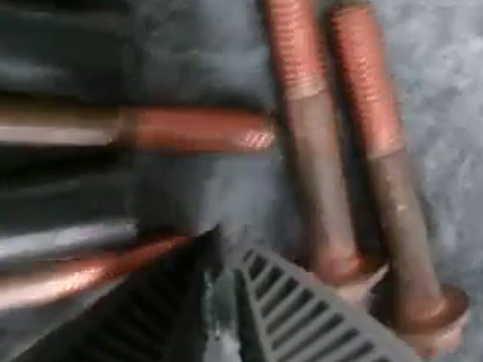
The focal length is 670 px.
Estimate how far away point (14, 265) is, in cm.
12.3
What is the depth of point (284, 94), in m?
0.130
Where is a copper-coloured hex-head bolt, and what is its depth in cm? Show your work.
Position in the image: (431, 313)
Edges: (366, 5), (440, 352)
Size in pixels = sqrt((440 - 366)^2 + (352 - 5)^2) = 355 px
True size ≈ 7.1 cm
Depth = focal length * true size / size in pixels = 670 * 7.1 / 355 = 13.4 cm
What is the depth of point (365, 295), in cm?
14.7
